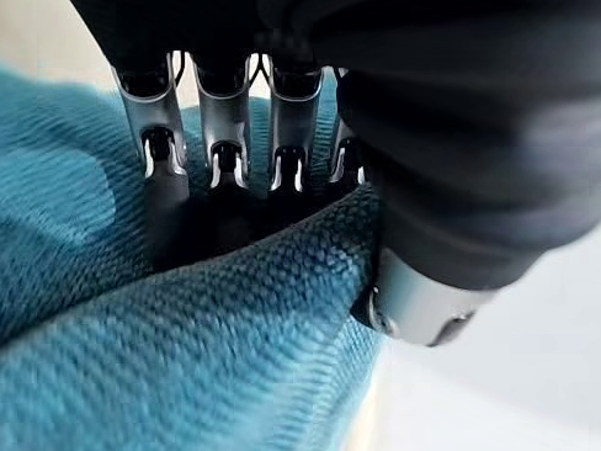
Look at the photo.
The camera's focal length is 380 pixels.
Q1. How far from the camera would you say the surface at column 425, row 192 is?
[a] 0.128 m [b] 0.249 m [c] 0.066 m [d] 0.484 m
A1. [c]

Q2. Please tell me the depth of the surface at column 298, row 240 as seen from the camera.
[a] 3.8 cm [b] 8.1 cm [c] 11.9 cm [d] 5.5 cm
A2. [b]

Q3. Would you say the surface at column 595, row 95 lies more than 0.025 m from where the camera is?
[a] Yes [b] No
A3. [a]

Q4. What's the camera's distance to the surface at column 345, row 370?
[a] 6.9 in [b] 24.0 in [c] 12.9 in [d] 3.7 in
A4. [d]

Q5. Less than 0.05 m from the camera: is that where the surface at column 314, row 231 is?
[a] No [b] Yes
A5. [a]

